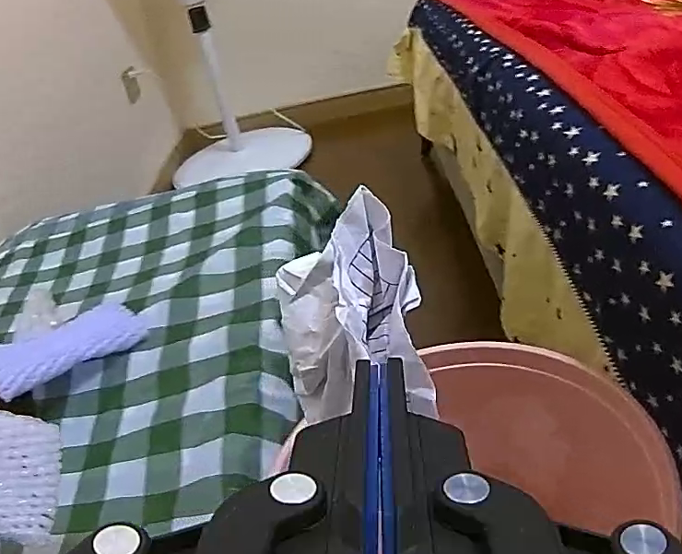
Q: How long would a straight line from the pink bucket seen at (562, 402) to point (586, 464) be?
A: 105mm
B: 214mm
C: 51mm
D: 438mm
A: C
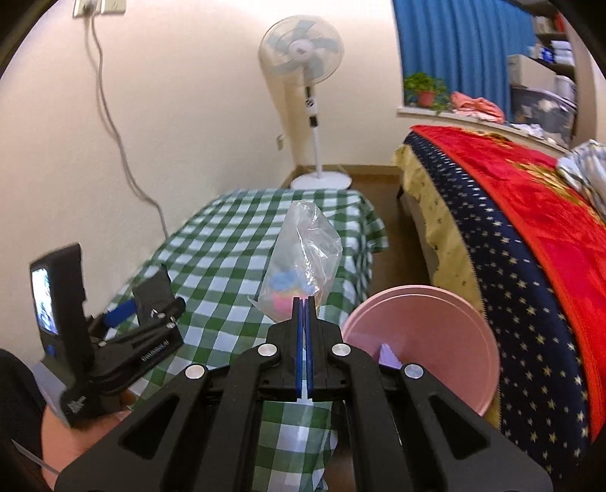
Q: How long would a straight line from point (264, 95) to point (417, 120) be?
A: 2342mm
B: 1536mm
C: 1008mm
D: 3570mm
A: C
